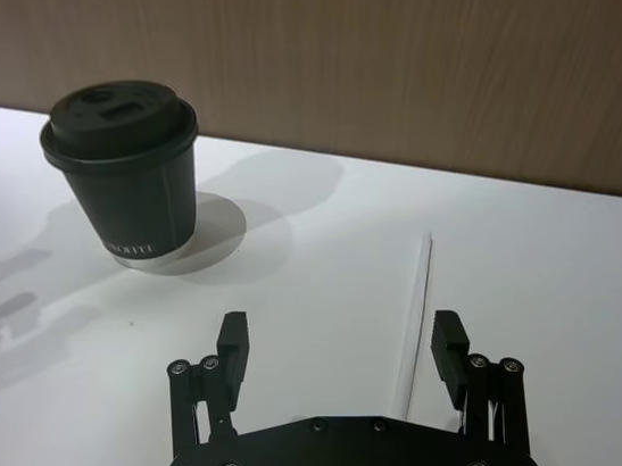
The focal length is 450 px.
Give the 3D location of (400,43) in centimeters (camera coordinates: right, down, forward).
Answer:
(6.9, -14.7, 34.4)

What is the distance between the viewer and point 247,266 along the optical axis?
1.074 feet

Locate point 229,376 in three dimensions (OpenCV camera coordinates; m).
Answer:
(-0.027, 0.048, 0.148)

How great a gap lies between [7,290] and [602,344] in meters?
0.397

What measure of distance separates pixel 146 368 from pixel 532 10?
1.133 feet

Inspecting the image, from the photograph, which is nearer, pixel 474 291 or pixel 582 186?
pixel 474 291

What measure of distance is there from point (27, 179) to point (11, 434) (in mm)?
263

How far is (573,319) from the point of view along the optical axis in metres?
0.296

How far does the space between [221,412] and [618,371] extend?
0.827 ft

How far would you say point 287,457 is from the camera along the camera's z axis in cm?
10.6

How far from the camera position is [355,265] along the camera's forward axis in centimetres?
33.1

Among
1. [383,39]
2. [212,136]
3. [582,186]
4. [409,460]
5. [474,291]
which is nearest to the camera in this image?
[409,460]

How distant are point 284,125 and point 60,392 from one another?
28.1 centimetres

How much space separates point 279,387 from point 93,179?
0.513ft

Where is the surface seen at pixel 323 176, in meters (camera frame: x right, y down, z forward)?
(0.012, -0.053, 0.421)

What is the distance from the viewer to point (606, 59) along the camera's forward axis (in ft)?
1.025

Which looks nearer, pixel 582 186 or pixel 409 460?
pixel 409 460

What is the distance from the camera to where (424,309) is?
11.82 inches

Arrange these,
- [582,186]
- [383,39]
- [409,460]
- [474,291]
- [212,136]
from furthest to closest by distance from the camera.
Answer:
[212,136], [582,186], [383,39], [474,291], [409,460]

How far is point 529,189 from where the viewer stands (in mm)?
409

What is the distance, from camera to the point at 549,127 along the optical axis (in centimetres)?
35.5

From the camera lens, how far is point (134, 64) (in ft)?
1.370

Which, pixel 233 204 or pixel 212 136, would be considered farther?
pixel 212 136
